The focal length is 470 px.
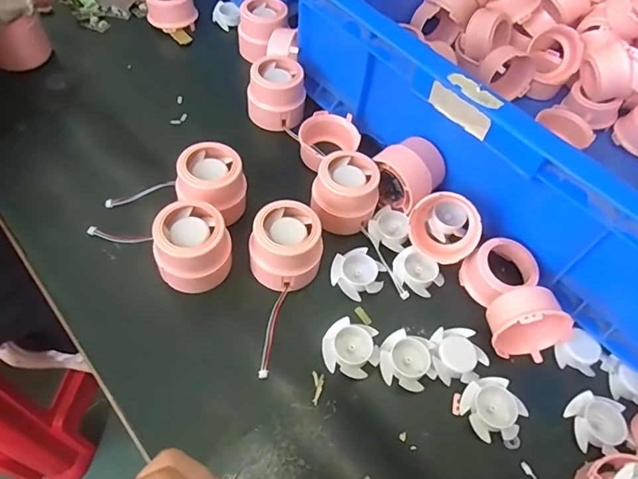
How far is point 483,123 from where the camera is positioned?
31.0 cm

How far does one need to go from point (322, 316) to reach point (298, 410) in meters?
0.069

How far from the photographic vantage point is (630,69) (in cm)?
42.7

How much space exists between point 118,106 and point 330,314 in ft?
0.935

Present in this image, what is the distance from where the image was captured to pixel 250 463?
28.9 centimetres

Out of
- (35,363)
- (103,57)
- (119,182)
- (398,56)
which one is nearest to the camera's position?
(398,56)

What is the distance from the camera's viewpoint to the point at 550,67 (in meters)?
0.497

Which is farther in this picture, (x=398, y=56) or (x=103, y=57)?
(x=103, y=57)

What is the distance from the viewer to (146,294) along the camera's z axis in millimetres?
342

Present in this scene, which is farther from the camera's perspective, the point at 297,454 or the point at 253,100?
the point at 253,100

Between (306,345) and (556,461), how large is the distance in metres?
0.179

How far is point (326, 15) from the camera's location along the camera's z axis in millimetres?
391

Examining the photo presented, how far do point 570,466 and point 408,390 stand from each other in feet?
0.368

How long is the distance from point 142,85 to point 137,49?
5.9 centimetres

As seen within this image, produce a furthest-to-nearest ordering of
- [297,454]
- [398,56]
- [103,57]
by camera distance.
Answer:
1. [103,57]
2. [398,56]
3. [297,454]

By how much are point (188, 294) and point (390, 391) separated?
16.0 centimetres

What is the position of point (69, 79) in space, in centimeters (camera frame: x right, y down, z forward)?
(-24.1, -15.5, 45.5)

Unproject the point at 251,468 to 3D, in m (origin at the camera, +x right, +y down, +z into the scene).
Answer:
(-0.041, 0.140, 0.287)

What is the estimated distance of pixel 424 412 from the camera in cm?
31.8

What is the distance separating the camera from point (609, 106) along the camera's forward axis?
0.459 m

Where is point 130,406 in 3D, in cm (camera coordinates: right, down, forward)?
(-12.2, 10.8, 30.3)

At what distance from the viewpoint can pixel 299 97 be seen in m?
0.436

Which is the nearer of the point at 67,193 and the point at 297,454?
the point at 297,454
